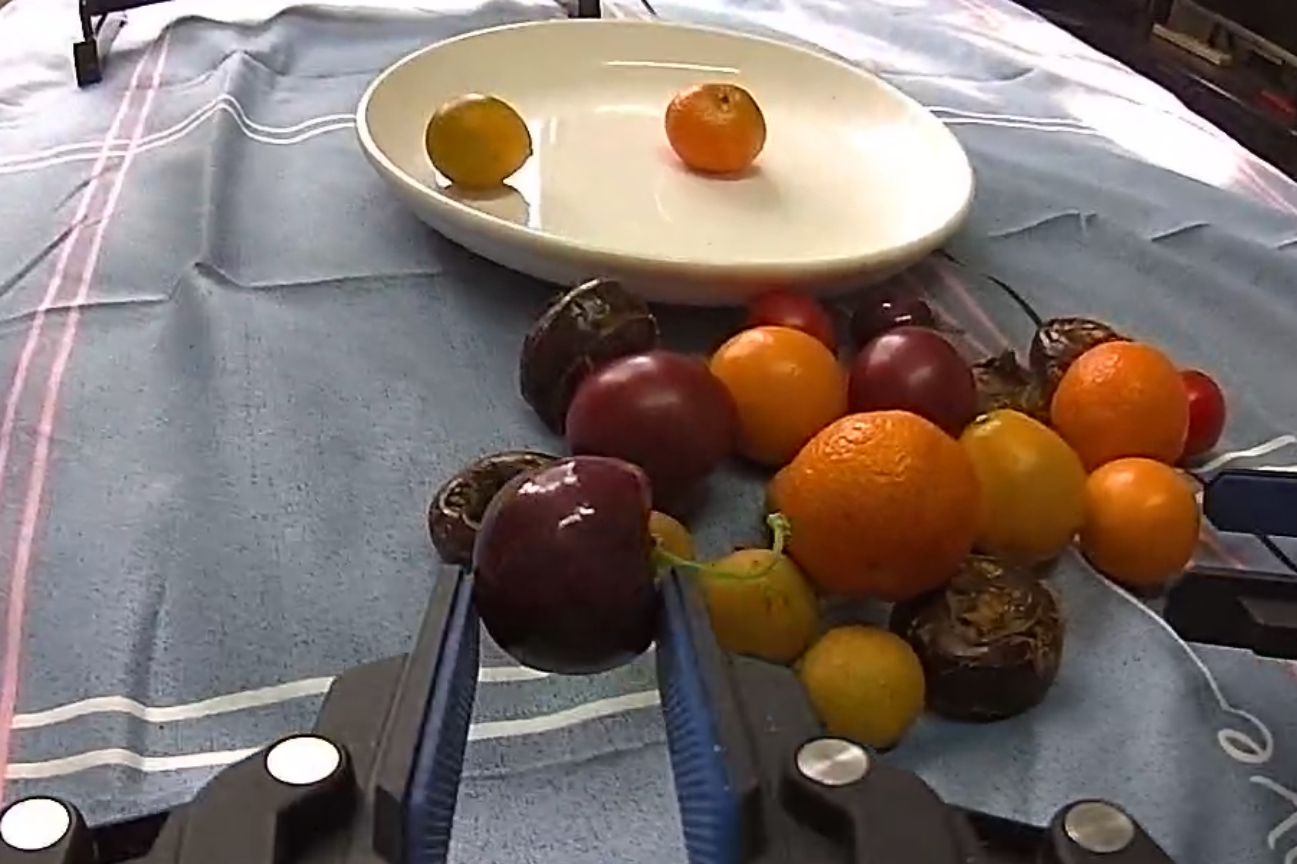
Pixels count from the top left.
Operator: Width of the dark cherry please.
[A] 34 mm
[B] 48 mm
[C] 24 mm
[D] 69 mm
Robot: [C]
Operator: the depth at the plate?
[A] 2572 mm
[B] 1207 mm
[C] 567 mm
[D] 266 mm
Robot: [D]
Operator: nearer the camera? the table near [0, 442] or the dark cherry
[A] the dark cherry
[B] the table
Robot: [A]
